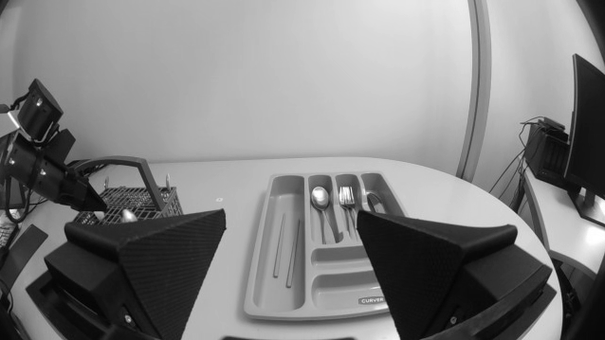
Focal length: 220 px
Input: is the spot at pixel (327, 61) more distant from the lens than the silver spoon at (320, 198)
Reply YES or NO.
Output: YES.
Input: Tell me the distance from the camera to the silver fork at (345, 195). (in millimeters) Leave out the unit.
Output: 510
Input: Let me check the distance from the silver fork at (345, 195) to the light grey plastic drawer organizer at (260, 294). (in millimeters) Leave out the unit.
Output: 307
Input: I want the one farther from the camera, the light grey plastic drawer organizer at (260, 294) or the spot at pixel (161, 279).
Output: light grey plastic drawer organizer at (260, 294)
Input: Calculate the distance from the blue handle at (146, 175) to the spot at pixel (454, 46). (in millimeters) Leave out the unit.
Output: 1048
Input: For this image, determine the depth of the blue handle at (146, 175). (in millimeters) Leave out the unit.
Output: 266
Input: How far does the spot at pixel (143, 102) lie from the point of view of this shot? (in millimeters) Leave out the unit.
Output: 655
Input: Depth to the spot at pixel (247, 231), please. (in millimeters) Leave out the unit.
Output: 434
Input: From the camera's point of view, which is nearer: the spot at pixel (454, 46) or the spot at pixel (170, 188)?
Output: spot at pixel (170, 188)
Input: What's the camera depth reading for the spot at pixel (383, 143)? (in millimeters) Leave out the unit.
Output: 785
